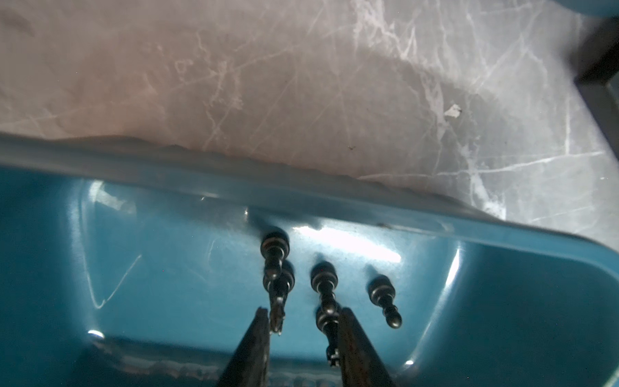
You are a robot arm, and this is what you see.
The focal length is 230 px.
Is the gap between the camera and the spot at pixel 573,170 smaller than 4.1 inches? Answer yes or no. no
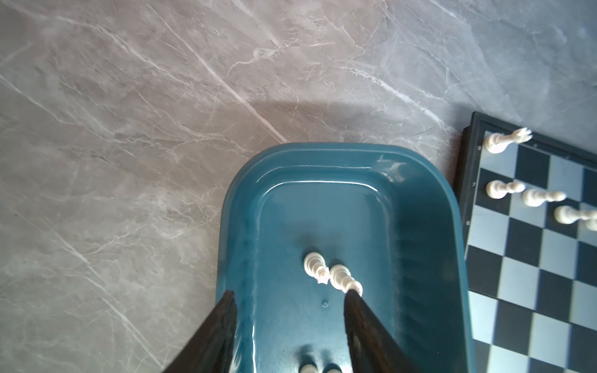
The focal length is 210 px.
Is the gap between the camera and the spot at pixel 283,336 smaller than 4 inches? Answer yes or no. no
